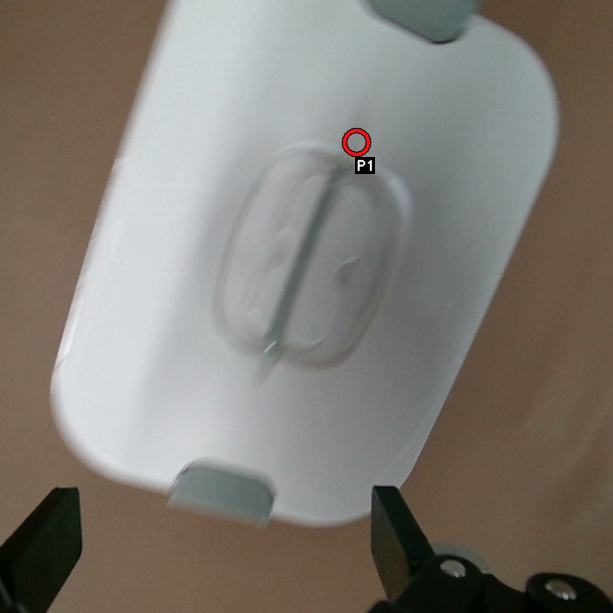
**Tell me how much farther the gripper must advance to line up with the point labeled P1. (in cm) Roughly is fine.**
13

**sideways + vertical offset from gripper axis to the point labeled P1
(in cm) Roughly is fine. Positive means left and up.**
[-7, +15]

